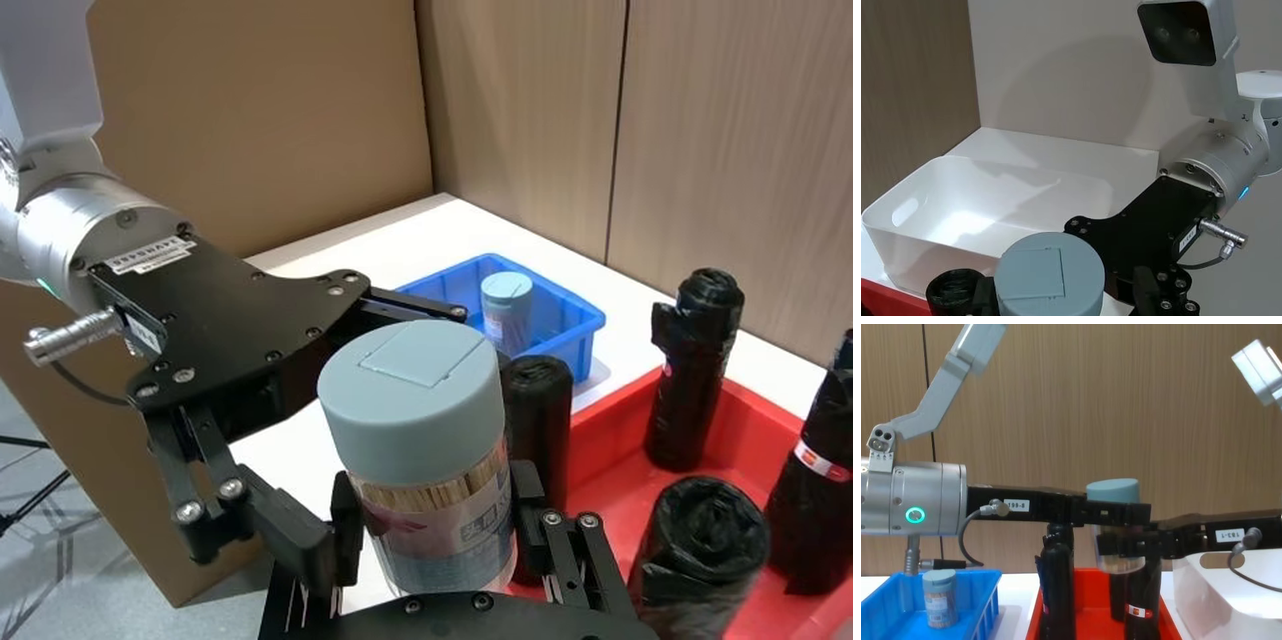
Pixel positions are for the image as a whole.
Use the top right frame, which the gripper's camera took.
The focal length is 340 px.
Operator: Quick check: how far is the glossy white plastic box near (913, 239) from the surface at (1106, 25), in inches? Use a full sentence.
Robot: Going straight from the glossy white plastic box near (913, 239) to the surface at (1106, 25) covers 22.7 inches.
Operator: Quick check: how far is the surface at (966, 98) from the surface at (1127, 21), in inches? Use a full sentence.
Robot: Going straight from the surface at (966, 98) to the surface at (1127, 21) covers 16.8 inches.
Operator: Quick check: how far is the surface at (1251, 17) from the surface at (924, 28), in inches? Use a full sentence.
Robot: Going straight from the surface at (1251, 17) to the surface at (924, 28) covers 24.9 inches.
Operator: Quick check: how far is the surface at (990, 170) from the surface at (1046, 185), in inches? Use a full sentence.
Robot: Going straight from the surface at (990, 170) to the surface at (1046, 185) covers 3.7 inches.
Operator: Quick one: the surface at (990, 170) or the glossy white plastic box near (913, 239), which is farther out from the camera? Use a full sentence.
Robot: Between the surface at (990, 170) and the glossy white plastic box near (913, 239), the one that lies farther from the camera is the surface at (990, 170).
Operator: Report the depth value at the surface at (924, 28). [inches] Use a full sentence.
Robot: The camera's distance to the surface at (924, 28) comes out to 26.5 inches.
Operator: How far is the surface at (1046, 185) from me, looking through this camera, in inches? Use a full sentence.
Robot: The estimated depth of the surface at (1046, 185) from the camera is 21.0 inches.
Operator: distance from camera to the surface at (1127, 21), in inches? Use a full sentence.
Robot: The surface at (1127, 21) has a depth from the camera of 28.2 inches.
